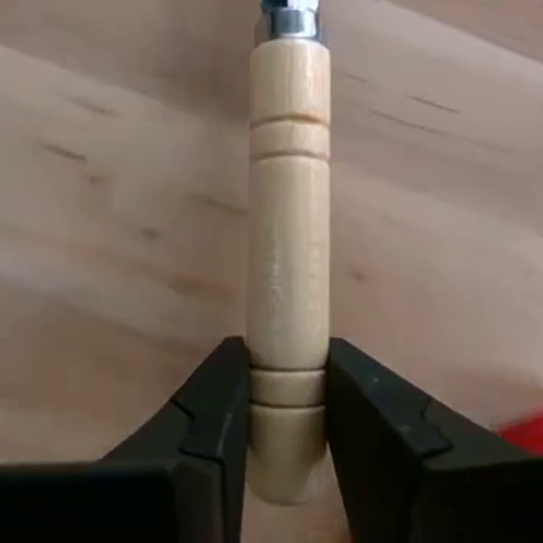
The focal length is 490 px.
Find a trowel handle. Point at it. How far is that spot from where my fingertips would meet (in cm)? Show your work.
Where the fingertips would meet: at (291, 354), depth: about 10.9 cm
Trowel handle: at (290, 248), depth: about 9.7 cm
Forward = object depth - fingertip depth = 9.7 - 10.9 = -1.2 cm
Right of the fingertips: about -0.1 cm
Down from the fingertips: about -2.3 cm
Total distance = sqrt(forward^2 + right^2 + down^2) = sqrt((-1.2)^2 + (-0.1)^2 + (-2.3)^2) = 2.6 cm
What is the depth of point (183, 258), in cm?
13.1
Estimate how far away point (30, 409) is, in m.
0.131
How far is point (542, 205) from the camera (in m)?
0.140
